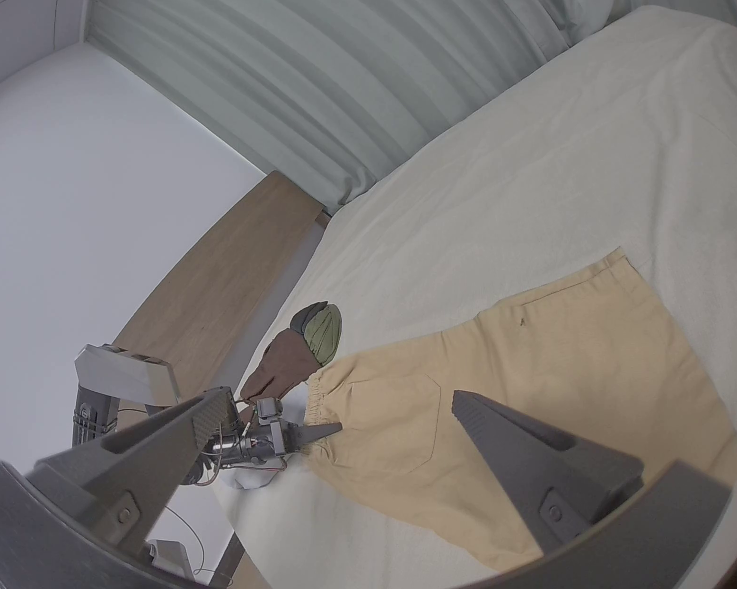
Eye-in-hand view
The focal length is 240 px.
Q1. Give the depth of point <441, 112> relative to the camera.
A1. 886 mm

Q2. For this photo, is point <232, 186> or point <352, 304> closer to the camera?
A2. point <352, 304>

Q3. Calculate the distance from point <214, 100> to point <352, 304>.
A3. 1386 mm

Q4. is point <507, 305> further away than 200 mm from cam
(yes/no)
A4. yes

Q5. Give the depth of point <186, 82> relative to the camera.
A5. 845 mm

